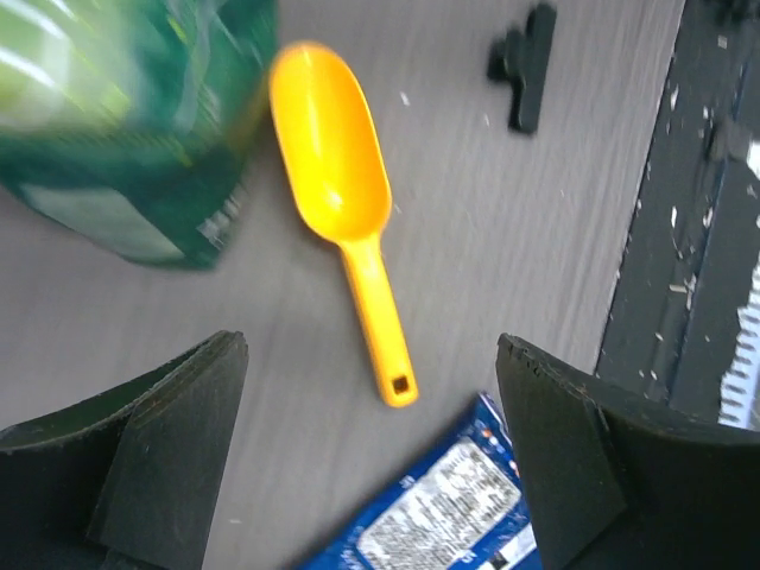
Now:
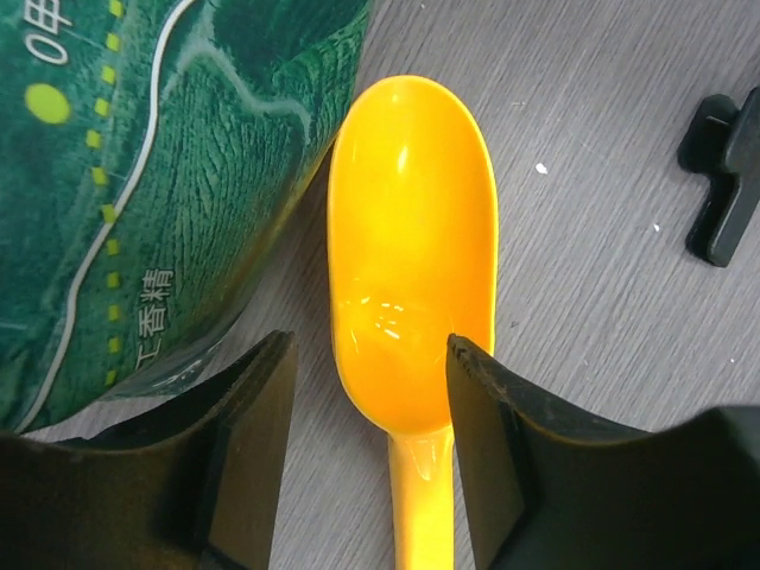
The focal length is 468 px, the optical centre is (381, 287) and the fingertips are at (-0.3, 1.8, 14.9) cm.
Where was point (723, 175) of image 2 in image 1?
[513, 79]
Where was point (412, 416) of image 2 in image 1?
[350, 230]
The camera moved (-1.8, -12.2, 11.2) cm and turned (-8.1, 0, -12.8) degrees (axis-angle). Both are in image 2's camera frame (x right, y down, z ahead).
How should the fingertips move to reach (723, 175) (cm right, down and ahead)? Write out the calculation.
Match in image 1: (513, 79)
Lens distortion: small
Without the rotation = (513, 79) rotated by (8.1, 0, 12.8) degrees = (576, 33)
Shift in x = 576 - 723 = -147 px
Pixels from centre = 576 - 381 = 195 px
Depth = (focal length * move right - pixels from centre * move ahead) / shift = (468 * (-1.8) - 195 * 11.2) / (-147) = (-842.4 - 2184) / (-147) = -3026.4 / (-147) = 20.6 cm
Right of the camera ≈ 15.3 cm
Down from the camera ≈ -5.0 cm
Offset = (right, down, depth) - fingertips = (15.3, -5.0, 20.6) - (-0.3, 1.8, 14.9) = (15.6, -6.8, 5.7) cm
If I closed now, would that point be between the fingertips? no
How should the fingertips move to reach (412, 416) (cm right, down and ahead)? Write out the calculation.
Match in image 1: (350, 230)
Lens distortion: small
Without the rotation = (350, 230) rotated by (8.1, 0, 12.8) degrees = (370, 156)
Shift in y = 156 - 416 = -260 px
Pixels from centre = 156 - 287 = -131 px
Depth = (focal length * move down - pixels from centre * move ahead) / shift = (468 * (-12.2) - (-131) * 11.2) / (-260) = (-5709.6 - (-1467.2)) / (-260) = -4242.4 / (-260) = 16.3 cm
Right of the camera = (x - centre x) * depth / focal length = (412 - 381) * 16.3 / 468 = 1.1 cm
Down from the camera = (y - centre y) * depth / focal length = (416 - 287) * 16.3 / 468 = 4.5 cm
Offset = (right, down, depth) - fingertips = (1.1, 4.5, 16.3) - (-0.3, 1.8, 14.9) = (1.4, 2.7, 1.4) cm
If I closed now, would that point be between the fingertips? no
